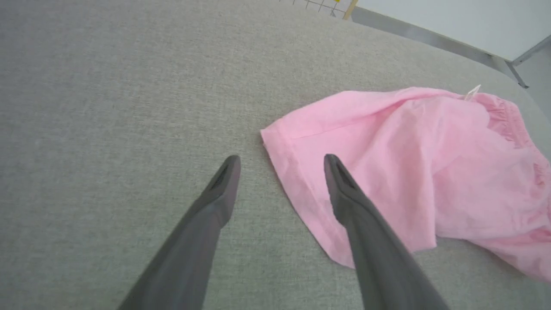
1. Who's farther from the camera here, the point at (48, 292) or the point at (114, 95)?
the point at (114, 95)
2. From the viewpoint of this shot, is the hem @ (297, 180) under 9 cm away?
no
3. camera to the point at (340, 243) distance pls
14.9 cm
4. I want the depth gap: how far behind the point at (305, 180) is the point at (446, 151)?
3.0 cm
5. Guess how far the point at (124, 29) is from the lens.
18.7 cm
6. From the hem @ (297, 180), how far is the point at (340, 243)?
5.3 cm
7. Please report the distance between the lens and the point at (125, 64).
17.1 cm
